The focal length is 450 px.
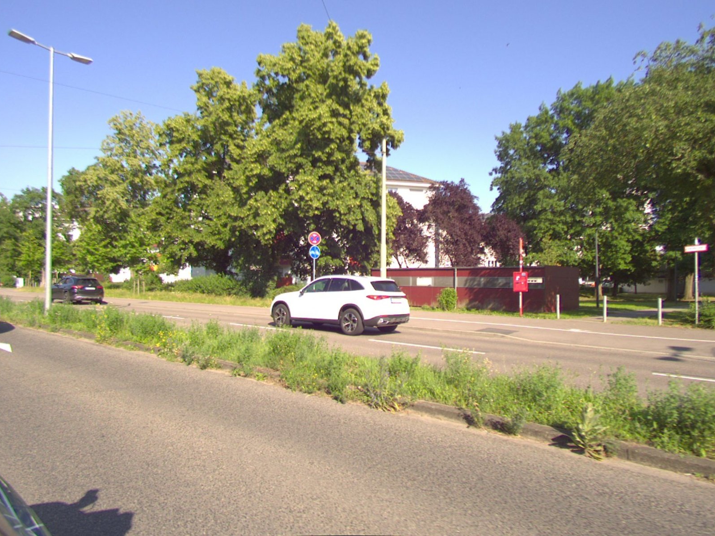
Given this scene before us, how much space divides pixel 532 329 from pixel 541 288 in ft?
27.0

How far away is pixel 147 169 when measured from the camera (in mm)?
44491

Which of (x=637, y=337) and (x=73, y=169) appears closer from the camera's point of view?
(x=637, y=337)

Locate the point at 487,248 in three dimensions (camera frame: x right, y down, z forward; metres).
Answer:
(11.67, -1.74, 40.21)

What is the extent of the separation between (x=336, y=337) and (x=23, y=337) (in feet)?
25.2

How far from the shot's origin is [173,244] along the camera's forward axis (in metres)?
34.9

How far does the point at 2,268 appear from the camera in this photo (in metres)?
72.7

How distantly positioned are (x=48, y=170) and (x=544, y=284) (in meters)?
20.4

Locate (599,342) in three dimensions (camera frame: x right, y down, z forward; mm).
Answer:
(6126, 1836, 11370)

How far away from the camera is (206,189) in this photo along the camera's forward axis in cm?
3532

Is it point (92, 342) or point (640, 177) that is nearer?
point (92, 342)

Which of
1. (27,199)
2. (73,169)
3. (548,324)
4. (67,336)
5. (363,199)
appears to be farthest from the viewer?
(27,199)

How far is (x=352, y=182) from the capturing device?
90.3 feet

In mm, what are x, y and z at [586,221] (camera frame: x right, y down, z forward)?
(22707, -4463, 44432)

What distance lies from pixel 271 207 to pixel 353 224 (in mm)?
5057

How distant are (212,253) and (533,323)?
28.2 meters

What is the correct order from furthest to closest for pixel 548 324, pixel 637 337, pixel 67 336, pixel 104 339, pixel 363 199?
pixel 363 199, pixel 548 324, pixel 637 337, pixel 67 336, pixel 104 339

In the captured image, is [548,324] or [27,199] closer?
[548,324]

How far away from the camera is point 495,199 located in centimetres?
6696

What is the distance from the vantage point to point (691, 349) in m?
10.4

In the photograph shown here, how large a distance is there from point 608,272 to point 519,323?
4563 cm

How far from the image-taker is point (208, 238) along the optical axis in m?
33.9

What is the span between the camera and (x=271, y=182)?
29100mm
